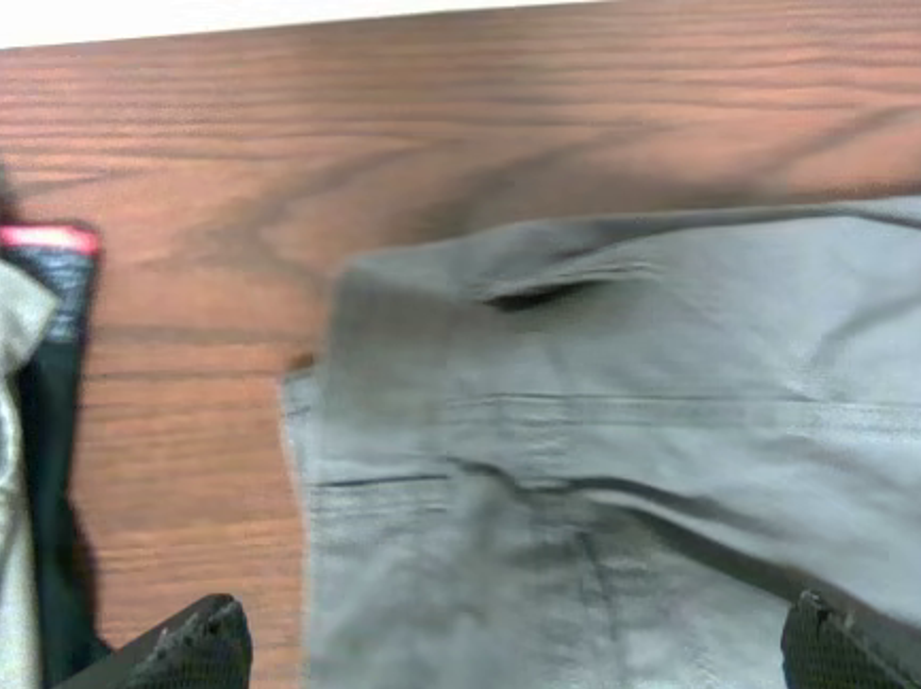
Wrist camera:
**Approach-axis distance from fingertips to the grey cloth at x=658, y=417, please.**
It's 16.6 centimeters.

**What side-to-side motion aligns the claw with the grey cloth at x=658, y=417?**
That's 5.4 centimeters right.

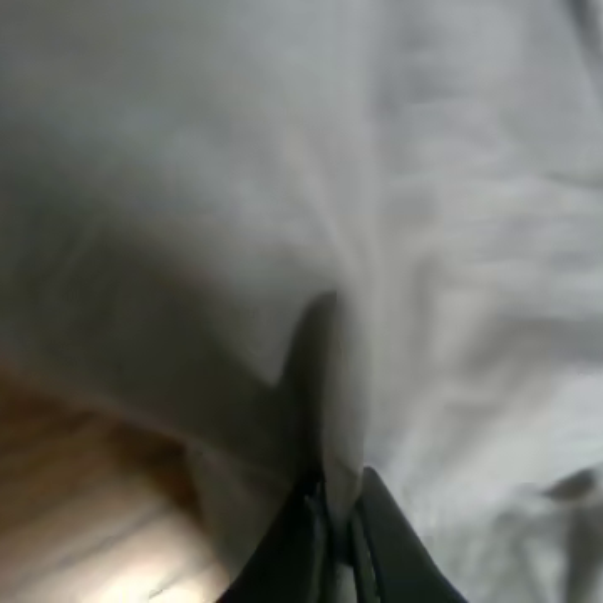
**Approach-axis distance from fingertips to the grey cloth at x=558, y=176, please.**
It's 11.3 centimeters.

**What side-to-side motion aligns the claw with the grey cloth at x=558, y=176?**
That's 7.4 centimeters right.

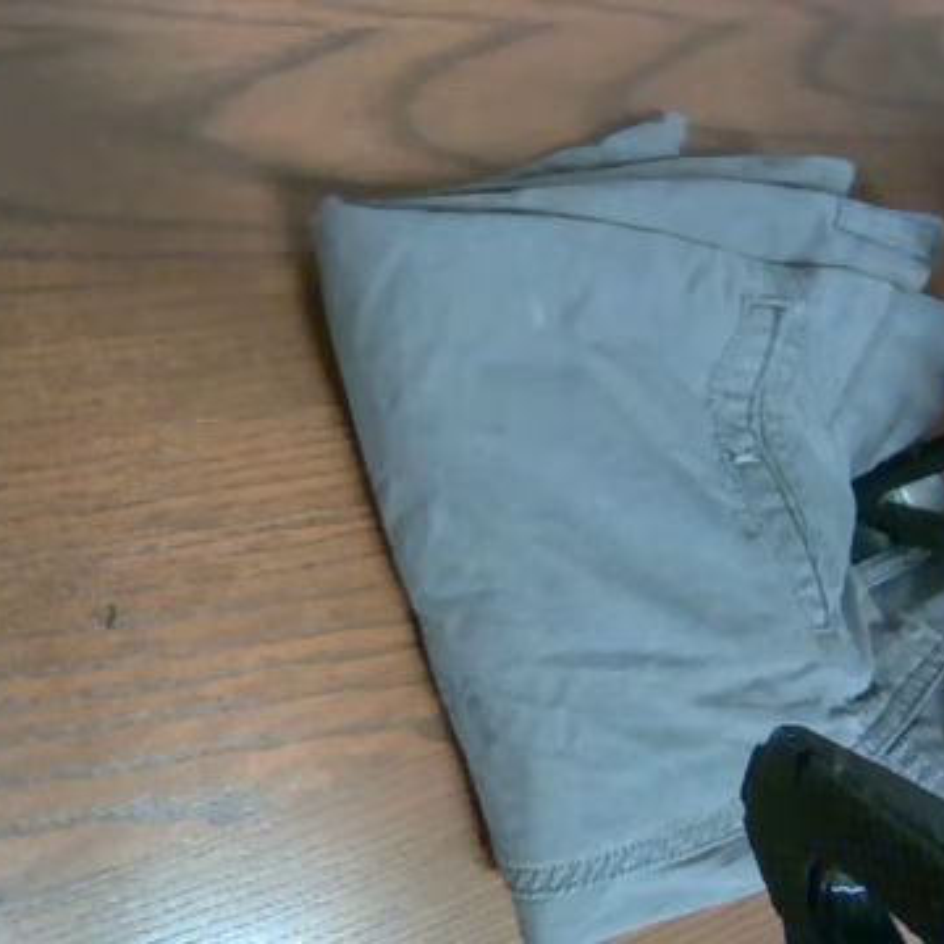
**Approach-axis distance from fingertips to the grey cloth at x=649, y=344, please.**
It's 25.3 centimeters.

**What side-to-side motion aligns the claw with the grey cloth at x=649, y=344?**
That's 11.7 centimeters right.

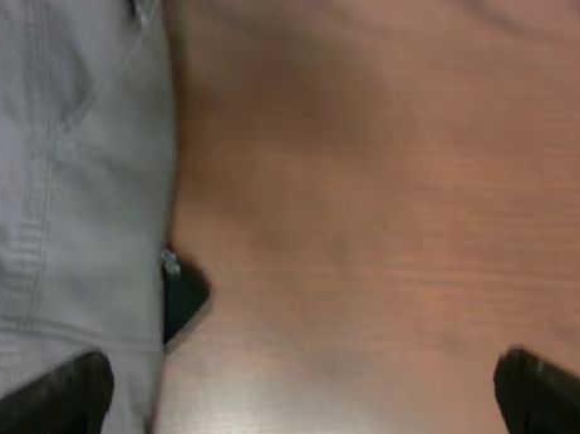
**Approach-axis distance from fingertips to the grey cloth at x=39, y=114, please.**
It's 14.3 centimeters.

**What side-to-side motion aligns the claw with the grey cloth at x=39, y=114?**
That's 13.8 centimeters left.

